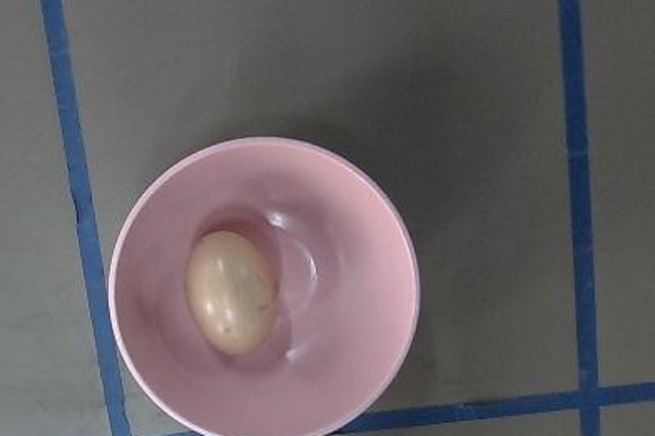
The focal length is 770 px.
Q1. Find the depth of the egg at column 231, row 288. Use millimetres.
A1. approx. 351mm

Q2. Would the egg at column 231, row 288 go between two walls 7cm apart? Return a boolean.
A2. true

